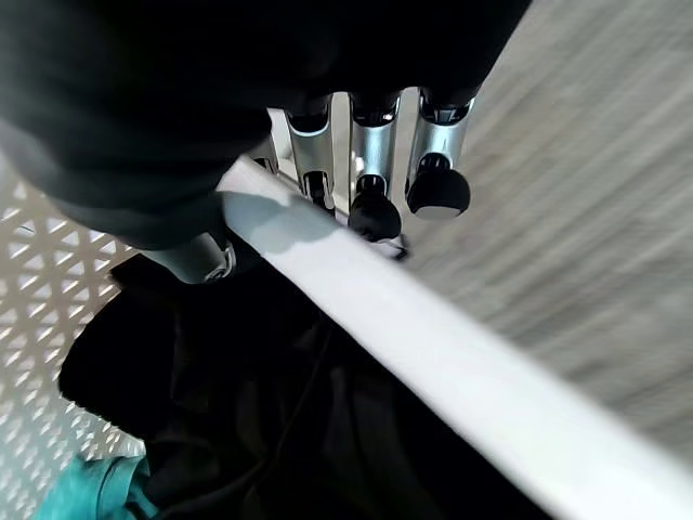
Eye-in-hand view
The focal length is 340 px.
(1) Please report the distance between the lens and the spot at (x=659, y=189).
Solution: 61.0 centimetres.
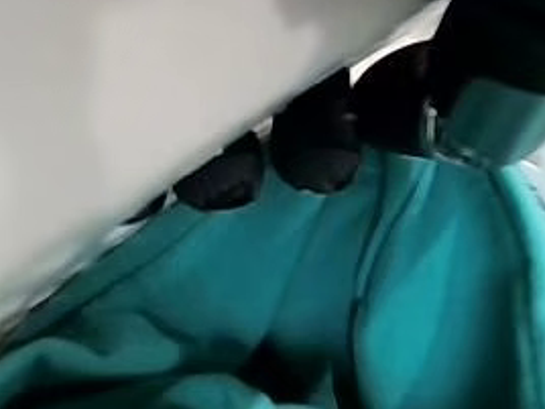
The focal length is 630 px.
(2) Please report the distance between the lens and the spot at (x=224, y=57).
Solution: 6.3 centimetres.
